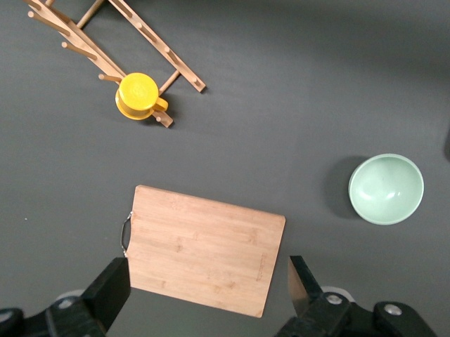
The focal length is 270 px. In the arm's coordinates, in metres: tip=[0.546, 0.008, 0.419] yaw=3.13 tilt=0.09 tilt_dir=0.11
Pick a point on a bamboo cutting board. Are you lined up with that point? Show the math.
Bamboo cutting board: pixel (203, 248)
Where the gripper would land: (240, 180)
Offset right in the image ~ -0.083 m
Offset up in the image ~ -0.150 m
Image right, in the arm's axes = (cos(yaw), sin(yaw)) = (cos(3.13), sin(3.13)) = (-1.000, 0.012)
Image up, in the arm's axes = (-sin(yaw), cos(yaw)) = (-0.012, -1.000)
Move = offset right * image right + offset up * image up = -0.083 * (-1.000, 0.012) + (-0.150) * (-0.012, -1.000) = (0.085, 0.149) m
Goal = tip + move = (0.546, 0.008) + (0.085, 0.149) = (0.631, 0.157) m
Length of the move = sqrt(0.085**2 + 0.149**2) = 0.172 m
Lined up (within 0.02 m)? 0.172 >= 0.02, so no
